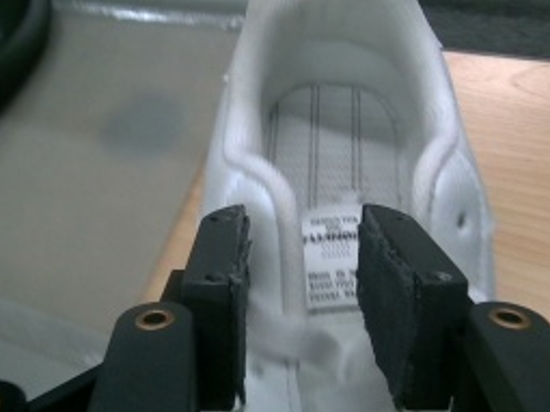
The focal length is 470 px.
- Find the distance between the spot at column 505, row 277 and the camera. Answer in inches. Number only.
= 7.9
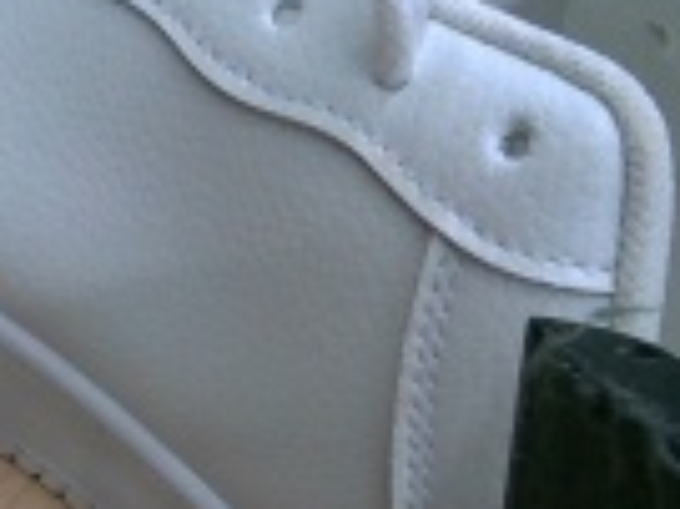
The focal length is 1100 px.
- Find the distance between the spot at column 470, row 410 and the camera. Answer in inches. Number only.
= 5.1
